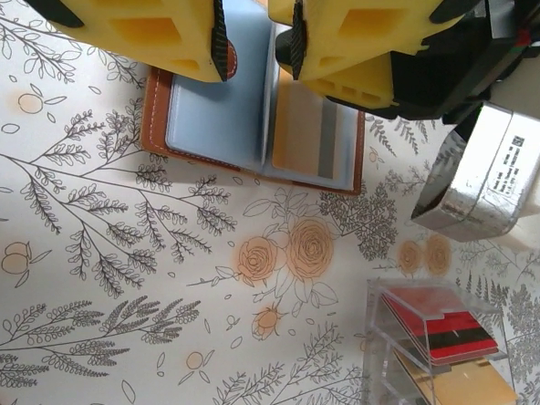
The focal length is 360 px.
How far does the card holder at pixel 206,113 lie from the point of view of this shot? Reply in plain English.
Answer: The depth at the card holder at pixel 206,113 is 17.9 cm.
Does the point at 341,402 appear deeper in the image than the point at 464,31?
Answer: yes
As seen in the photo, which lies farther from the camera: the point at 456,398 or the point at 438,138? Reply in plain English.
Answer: Between the point at 456,398 and the point at 438,138, the object deeper in the scene is the point at 438,138.
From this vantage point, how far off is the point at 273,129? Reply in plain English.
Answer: The camera is separated from the point at 273,129 by 20.8 cm.
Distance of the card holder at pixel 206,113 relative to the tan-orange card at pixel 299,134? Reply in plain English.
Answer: Going straight from the tan-orange card at pixel 299,134 to the card holder at pixel 206,113 covers 6.4 cm.
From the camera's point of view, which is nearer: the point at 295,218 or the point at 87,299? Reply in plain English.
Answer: Of the point at 87,299 and the point at 295,218, the one nearer the lens is the point at 87,299.
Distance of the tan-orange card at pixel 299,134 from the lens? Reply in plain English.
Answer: The distance between the lens and the tan-orange card at pixel 299,134 is 21.9 cm.
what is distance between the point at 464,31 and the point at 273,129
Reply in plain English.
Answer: A straight line from the point at 464,31 to the point at 273,129 would be 11.0 cm long.
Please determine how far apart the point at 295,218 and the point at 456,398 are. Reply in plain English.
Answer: The 3D distance between the point at 295,218 and the point at 456,398 comes to 15.7 cm.
